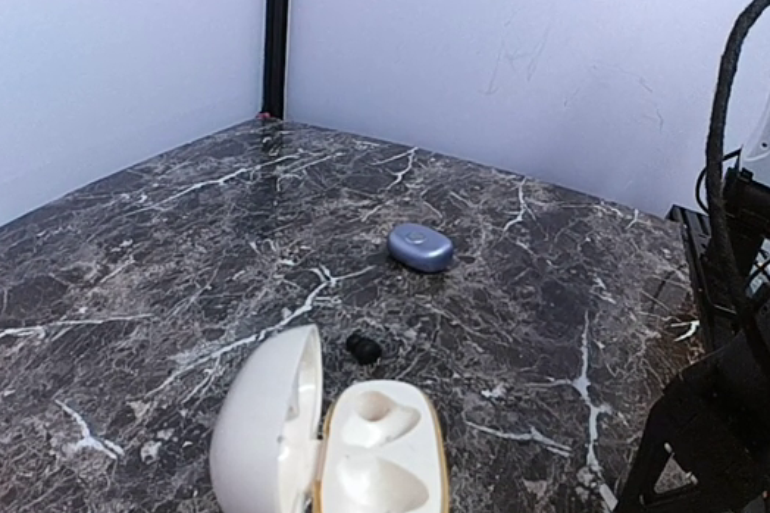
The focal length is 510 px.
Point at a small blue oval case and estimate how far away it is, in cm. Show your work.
Location: (416, 244)
Opposite edges: (388, 235), (450, 259)
Span in the image = sqrt((450 - 388)**2 + (259 - 235)**2) = 66 px
True span ~ 6.0 cm
Depth = focal length * true span / span in the image = 510 * 6.0 / 66 = 46.4 cm
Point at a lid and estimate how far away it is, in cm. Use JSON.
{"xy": [266, 446], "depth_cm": 7.0}
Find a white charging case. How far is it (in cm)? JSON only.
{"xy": [373, 478], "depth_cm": 8.3}
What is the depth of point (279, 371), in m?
0.08
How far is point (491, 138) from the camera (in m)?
0.77
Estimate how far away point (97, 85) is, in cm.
56.1
